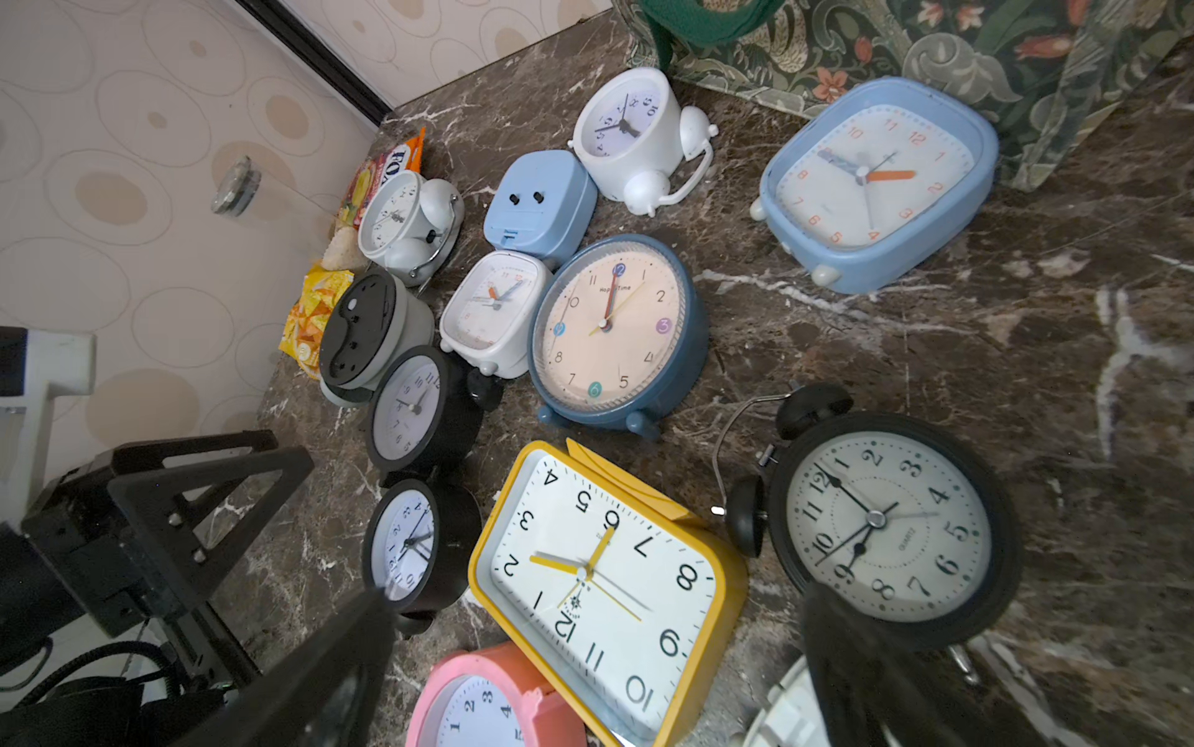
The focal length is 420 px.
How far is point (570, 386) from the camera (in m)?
0.280
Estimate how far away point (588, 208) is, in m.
0.359
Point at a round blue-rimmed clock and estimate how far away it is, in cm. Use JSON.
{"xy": [619, 330], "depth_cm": 27.4}
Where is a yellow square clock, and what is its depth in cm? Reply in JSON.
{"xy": [607, 579], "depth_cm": 22.7}
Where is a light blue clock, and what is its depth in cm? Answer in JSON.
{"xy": [877, 182], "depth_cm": 21.4}
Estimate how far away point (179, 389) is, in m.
0.577
